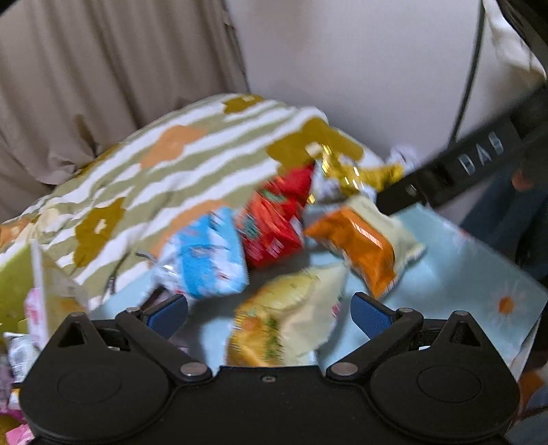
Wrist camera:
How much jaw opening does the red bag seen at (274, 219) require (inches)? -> 2.1 in
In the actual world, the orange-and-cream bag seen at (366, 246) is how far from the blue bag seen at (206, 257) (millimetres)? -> 144 mm
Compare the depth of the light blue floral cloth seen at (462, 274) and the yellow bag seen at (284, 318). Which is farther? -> The light blue floral cloth
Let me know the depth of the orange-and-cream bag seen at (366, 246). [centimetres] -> 22.5 cm
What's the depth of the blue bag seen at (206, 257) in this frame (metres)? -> 0.207 m
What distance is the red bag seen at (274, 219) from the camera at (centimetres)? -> 22.7 cm
